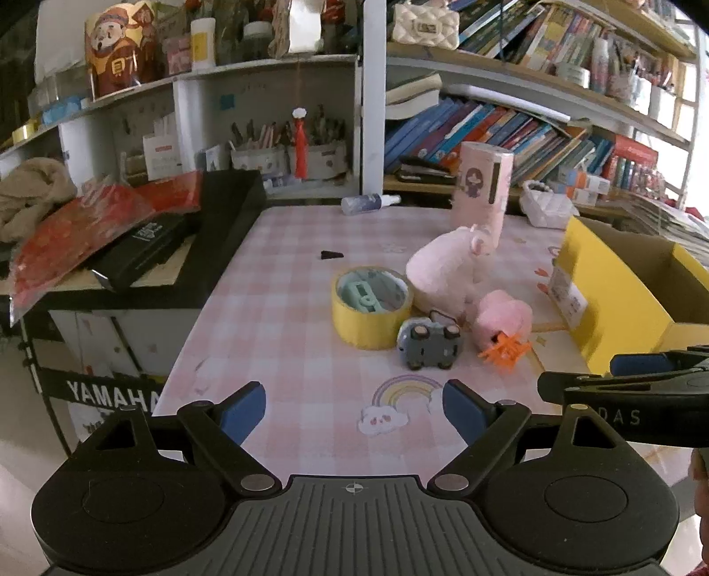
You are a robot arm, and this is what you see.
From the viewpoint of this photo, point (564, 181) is 652 mm away.
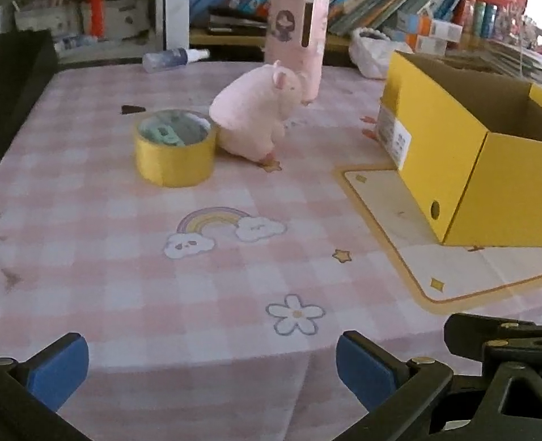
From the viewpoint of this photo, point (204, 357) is 257 mm away.
